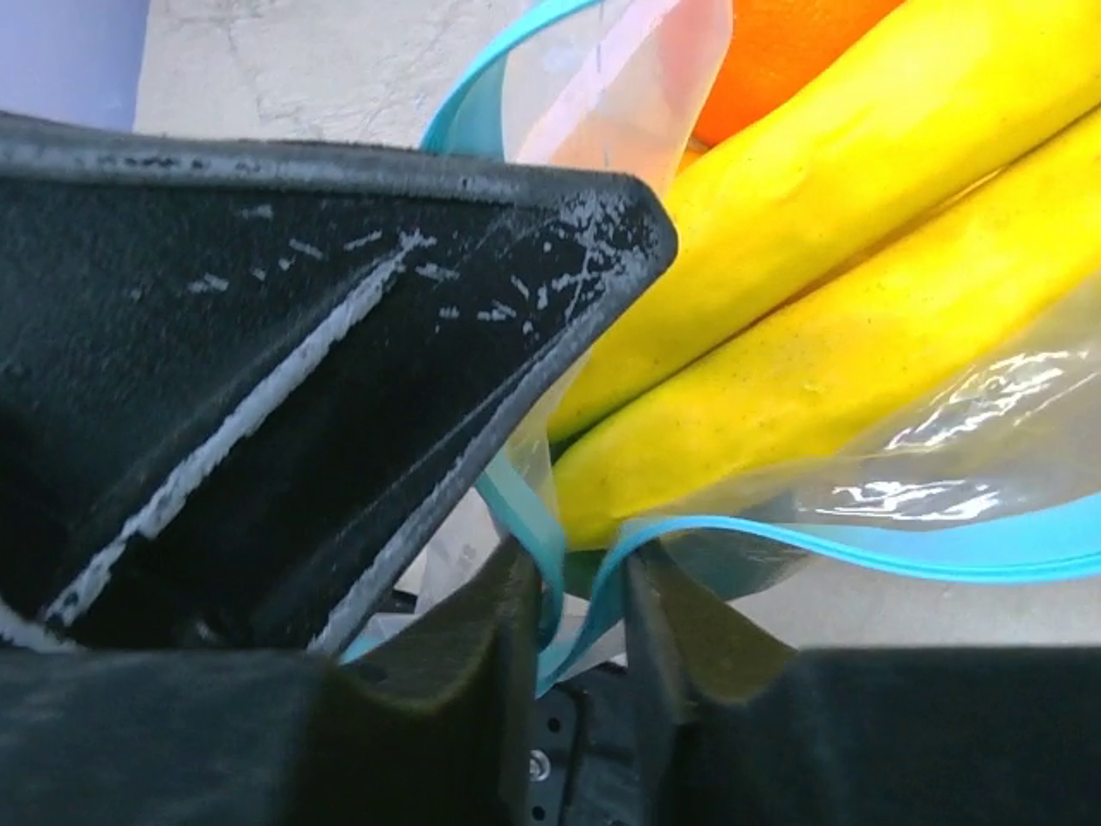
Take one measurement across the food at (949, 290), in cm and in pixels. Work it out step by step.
Real size ~ 2.5 cm
Edge pixels: (912, 232), (987, 349)
Size in the image = sqrt((987 - 912)**2 + (349 - 232)**2) = 139 px
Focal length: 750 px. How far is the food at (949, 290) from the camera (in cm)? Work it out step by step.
Distance from the camera = focal length * real size / size in the image = 750 * 2.5 / 139 = 13.5 cm
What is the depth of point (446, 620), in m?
0.096
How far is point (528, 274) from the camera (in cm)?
8.8
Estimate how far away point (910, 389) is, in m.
0.134
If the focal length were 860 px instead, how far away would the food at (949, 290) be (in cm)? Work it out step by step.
Distance from the camera = focal length * real size / size in the image = 860 * 2.5 / 139 = 15.5 cm
